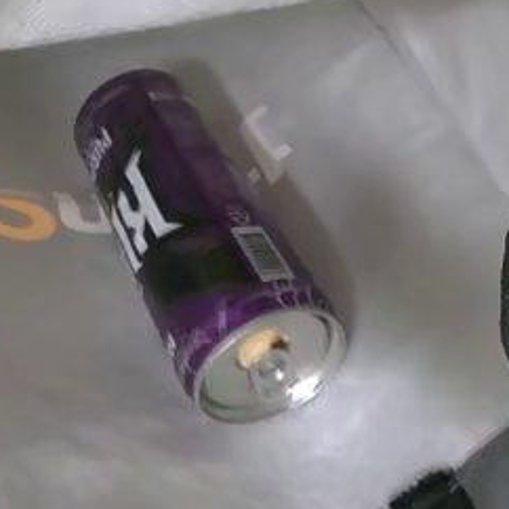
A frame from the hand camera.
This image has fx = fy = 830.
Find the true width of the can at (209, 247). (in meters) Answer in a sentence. The can at (209, 247) has a width of 0.05m.
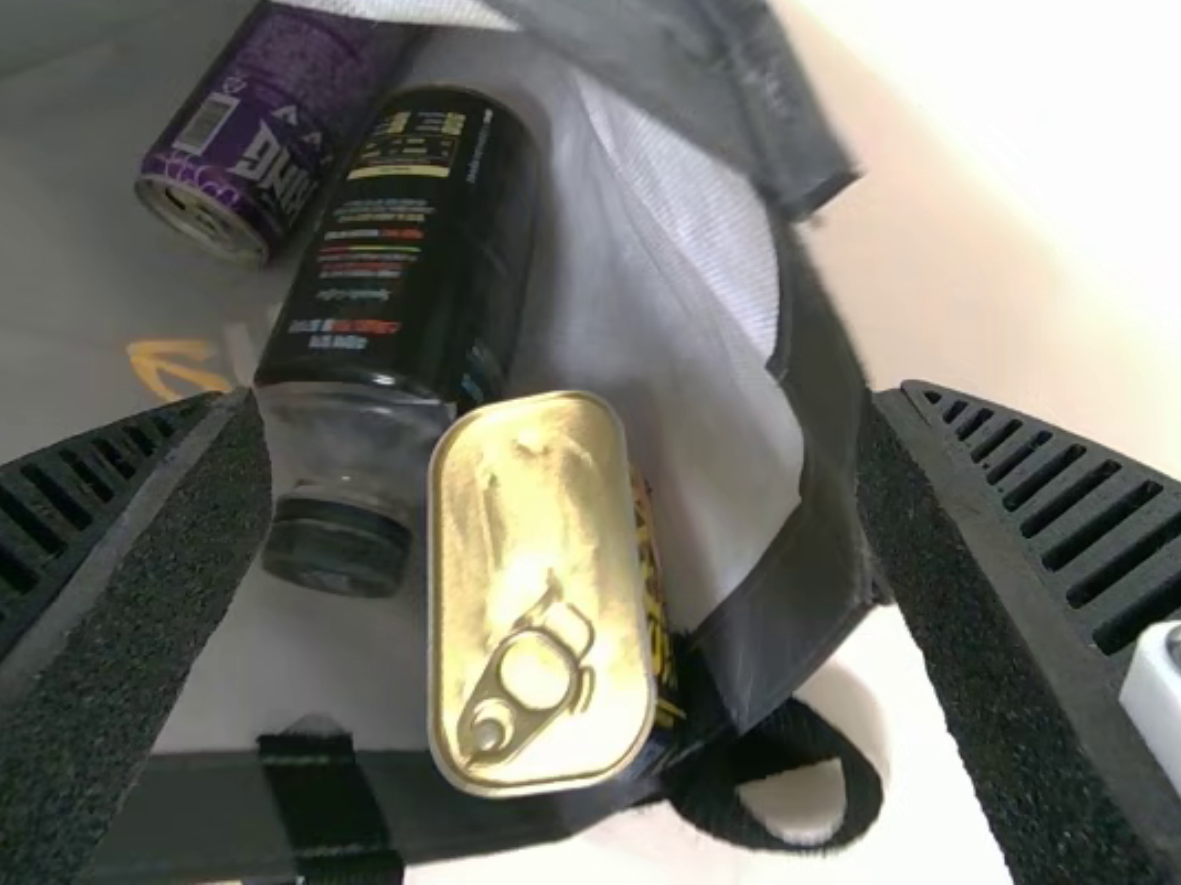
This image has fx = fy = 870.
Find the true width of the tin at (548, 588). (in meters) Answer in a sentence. The tin at (548, 588) has a width of 0.06m.
